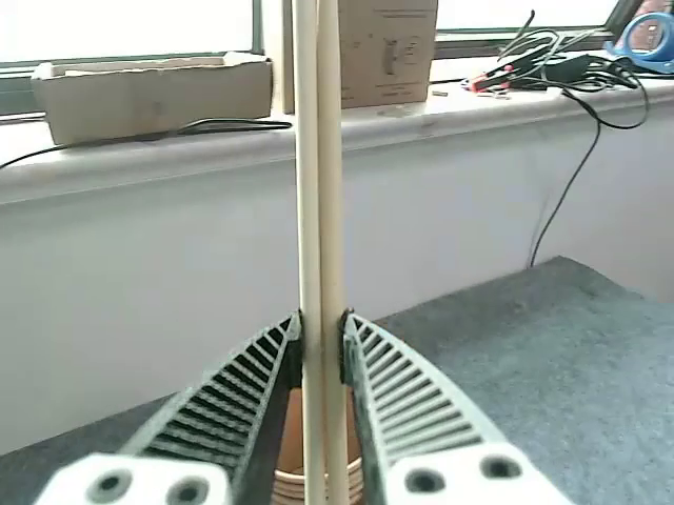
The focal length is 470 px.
I'd like the distance from the camera to the surface at (583, 464).
(A) 415 mm (B) 196 mm (C) 879 mm
A
Along the viewing direction, how far away is the surface at (78, 185)?
(A) 372 mm (B) 182 mm (C) 89 mm (D) 44 mm
A
Check which of the surface at (499, 255) and the surface at (230, 329) is farther from the camera.
(A) the surface at (499, 255) (B) the surface at (230, 329)
A
